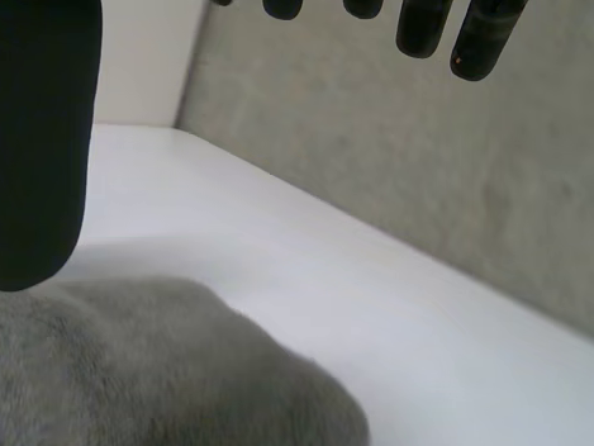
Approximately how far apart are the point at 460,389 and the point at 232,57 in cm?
68.4

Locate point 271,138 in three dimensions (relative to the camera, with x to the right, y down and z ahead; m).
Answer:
(-0.044, -0.146, 0.854)

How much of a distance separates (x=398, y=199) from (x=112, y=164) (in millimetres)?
405

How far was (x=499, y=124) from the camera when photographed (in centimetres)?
64.9

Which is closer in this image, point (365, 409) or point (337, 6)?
point (365, 409)

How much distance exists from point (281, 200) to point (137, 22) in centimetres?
39.1

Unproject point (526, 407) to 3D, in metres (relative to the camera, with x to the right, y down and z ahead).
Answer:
(0.187, 0.150, 0.428)

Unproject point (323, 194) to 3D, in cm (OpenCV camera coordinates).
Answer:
(4.2, -4.7, 80.7)

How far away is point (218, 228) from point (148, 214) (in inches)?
3.04

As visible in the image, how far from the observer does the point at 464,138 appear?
67.7 cm

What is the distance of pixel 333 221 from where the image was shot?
0.725 metres

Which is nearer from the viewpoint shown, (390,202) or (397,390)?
(397,390)

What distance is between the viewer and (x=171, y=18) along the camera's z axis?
0.847m

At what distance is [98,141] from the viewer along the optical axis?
713mm

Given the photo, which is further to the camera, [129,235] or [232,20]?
[232,20]

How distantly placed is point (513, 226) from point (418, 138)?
17.1cm

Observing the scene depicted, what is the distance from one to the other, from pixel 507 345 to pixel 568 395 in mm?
69

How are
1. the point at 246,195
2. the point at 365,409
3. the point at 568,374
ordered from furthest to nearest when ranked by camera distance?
the point at 246,195
the point at 568,374
the point at 365,409

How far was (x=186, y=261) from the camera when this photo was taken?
0.452 m

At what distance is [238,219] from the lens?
59.8cm

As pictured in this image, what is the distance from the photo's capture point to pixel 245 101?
87.8 cm

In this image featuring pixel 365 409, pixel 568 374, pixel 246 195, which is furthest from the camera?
pixel 246 195

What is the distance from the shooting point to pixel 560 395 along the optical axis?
18.28 inches
